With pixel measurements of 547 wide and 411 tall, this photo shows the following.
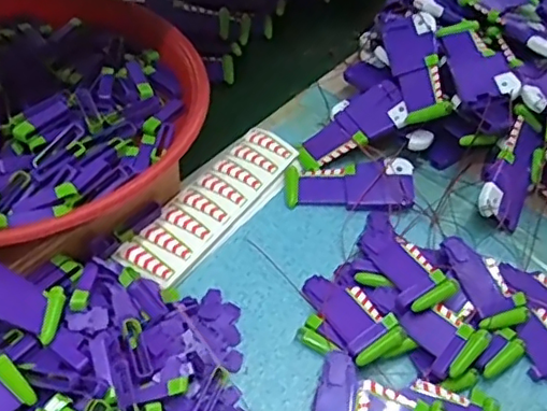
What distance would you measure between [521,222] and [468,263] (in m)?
0.102

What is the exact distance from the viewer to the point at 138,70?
55.4 centimetres

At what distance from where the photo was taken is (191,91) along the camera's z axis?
0.537m

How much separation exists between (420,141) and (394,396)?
0.841ft

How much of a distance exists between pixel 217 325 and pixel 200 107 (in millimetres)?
175

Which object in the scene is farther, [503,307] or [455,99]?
[455,99]

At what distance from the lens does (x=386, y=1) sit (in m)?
0.771

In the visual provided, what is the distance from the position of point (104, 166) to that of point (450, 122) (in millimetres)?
317

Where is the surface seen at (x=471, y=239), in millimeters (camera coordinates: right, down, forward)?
(178, 31, 546)

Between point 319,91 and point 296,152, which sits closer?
point 296,152

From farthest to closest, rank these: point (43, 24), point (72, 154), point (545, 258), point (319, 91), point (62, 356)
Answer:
1. point (319, 91)
2. point (43, 24)
3. point (545, 258)
4. point (72, 154)
5. point (62, 356)

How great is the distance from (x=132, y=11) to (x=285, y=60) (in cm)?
19.9

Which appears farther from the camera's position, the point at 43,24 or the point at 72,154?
the point at 43,24

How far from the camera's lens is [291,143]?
608mm

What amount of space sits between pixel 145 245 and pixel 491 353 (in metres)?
0.287

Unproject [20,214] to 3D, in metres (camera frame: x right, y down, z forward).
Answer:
(-0.171, 0.007, 0.432)

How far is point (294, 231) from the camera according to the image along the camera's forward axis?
21.63 inches

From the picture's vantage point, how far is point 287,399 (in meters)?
0.446

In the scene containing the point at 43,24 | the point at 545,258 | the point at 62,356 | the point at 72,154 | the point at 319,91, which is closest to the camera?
the point at 62,356

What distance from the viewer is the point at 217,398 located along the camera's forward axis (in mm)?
438

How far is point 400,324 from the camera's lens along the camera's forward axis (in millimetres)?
463

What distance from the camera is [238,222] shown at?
21.29 inches

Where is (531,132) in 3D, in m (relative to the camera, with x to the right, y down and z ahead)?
(0.248, -0.069, 0.584)
